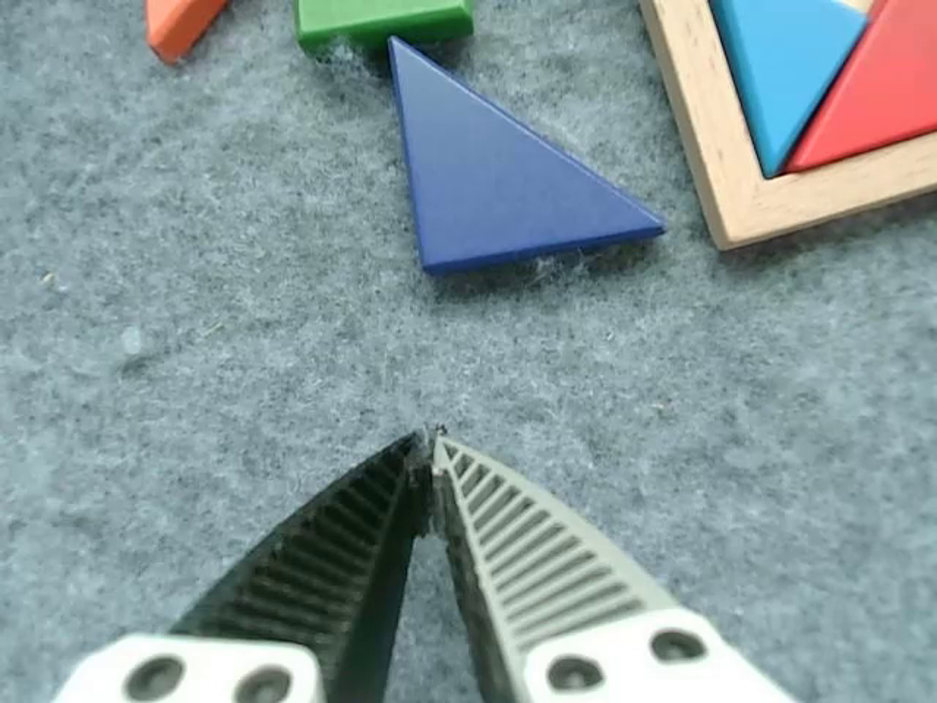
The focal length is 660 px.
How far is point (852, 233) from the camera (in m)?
0.129
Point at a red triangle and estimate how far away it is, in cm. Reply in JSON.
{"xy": [880, 103], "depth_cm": 12.0}
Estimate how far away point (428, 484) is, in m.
0.124
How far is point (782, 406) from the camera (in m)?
0.129
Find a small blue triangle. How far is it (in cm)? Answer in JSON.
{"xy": [499, 196], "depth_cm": 12.6}
